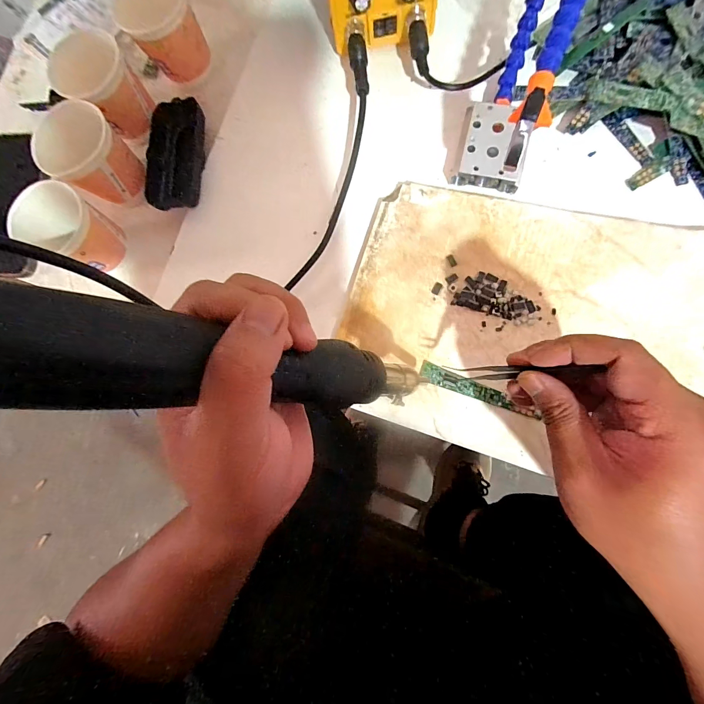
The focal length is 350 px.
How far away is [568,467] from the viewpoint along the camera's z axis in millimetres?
185

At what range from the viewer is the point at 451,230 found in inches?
12.05

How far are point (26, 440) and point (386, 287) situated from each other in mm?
1350

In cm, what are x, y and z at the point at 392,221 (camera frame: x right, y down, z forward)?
(3.6, -11.7, 31.4)

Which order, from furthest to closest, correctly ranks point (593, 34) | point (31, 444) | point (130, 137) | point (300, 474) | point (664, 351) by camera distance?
point (31, 444), point (130, 137), point (593, 34), point (664, 351), point (300, 474)

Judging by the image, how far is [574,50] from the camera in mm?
311

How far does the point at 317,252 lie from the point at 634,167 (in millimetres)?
288

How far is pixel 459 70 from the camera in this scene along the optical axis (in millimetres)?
335

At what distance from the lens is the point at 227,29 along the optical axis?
0.382 meters

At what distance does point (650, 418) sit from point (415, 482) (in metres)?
0.836

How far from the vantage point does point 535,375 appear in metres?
0.206

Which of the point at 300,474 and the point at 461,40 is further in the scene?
the point at 461,40

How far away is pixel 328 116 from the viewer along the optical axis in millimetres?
345

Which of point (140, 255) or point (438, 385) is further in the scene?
point (140, 255)

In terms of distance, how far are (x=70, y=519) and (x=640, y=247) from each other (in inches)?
59.44

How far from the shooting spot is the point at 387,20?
31.3cm

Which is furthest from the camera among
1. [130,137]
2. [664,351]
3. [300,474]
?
[130,137]

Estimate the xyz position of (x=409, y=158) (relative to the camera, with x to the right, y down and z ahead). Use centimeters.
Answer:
(5.5, -18.5, 33.2)

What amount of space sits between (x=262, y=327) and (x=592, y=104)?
0.362m

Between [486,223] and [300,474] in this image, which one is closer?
[300,474]

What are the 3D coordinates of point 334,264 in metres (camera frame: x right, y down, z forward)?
(-0.017, -0.081, 0.321)

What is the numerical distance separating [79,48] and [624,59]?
473 millimetres

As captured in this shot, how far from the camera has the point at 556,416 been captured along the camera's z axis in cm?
19.8
